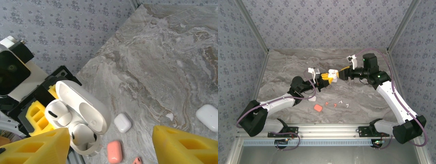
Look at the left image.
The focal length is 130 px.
Relative to the TCP, is the open white case at (85,109) off to the right? Return JSON. -> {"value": false}
Based on the wrist camera, what up or down move of the end effector aligns it with the open white case at (85,109)? Use centimetres. Return JSON. Use signs: + is up. -> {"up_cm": 0.9}
